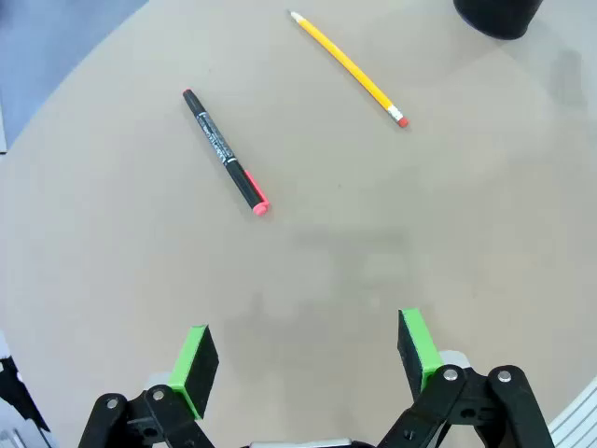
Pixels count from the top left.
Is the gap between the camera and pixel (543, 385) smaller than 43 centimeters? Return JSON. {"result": true}
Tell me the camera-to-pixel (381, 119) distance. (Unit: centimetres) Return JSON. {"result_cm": 25.2}
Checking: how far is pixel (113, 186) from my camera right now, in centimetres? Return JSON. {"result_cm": 28.5}
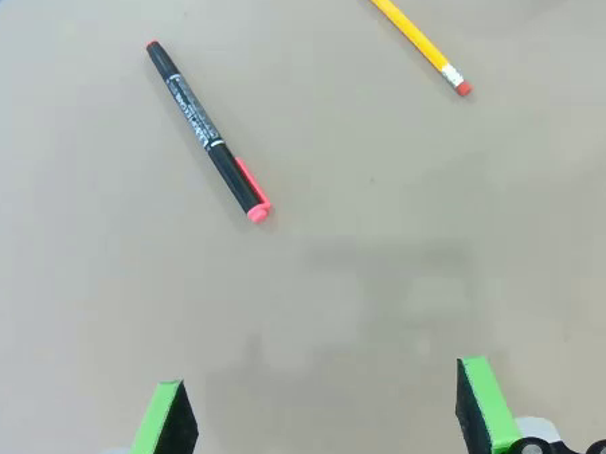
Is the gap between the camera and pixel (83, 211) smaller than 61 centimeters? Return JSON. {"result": true}
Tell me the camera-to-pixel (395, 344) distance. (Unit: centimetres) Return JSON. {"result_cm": 23.9}
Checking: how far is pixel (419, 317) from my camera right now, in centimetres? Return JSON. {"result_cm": 23.8}
